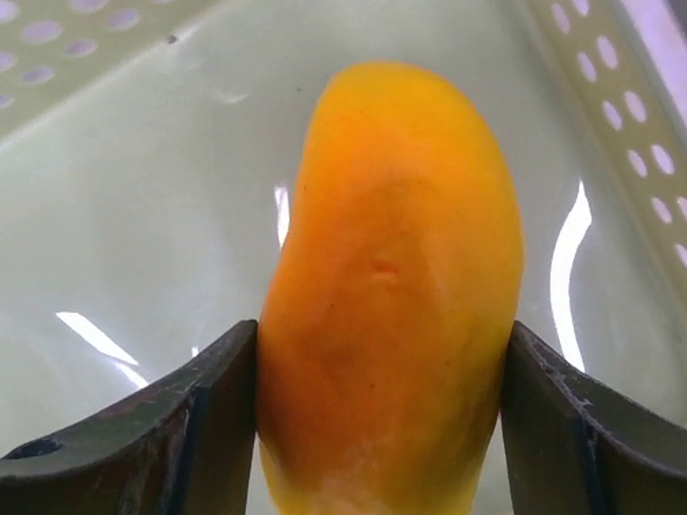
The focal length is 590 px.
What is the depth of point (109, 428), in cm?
8.1
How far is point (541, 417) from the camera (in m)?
0.102
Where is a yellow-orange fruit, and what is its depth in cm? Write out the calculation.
Location: (388, 312)
Edges: (266, 300), (506, 343)
Apparent size = √((506 − 266)² + (343 − 300)²) = 244 px
Actual size ≈ 5.1 cm
Depth = focal length × actual size ÷ apparent size = 590 × 5.1 ÷ 244 = 12.3 cm
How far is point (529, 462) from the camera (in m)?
0.111
